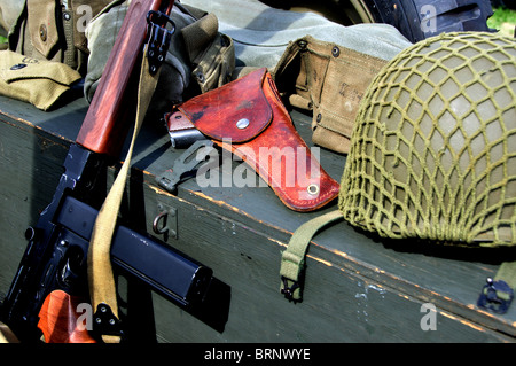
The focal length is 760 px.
1. Jaw opening for the holster flap?
1: 178 mm 2: 106 mm
2
2. From where this photo was taken, how far away is the khaki webbing pouch at (327, 86)?
1: 1783 mm 2: 1047 mm
2
3. For the log: distance between the holster flap at (232, 110) and the khaki webbing pouch at (327, 86)?
1: 86 mm 2: 214 mm 3: 54 mm 4: 136 mm
4
4. Give me the width of the khaki webbing pouch at (327, 86), please.
1: 401 mm 2: 201 mm 3: 284 mm 4: 142 mm
4
5. Which is nearer in depth, the olive green strap at (299, 252) or the holster flap?
1: the holster flap 2: the olive green strap
2
6. Do you know how wide the olive green strap at (299, 252) is?
1: 5 mm 2: 11 mm 3: 48 mm 4: 23 mm
4
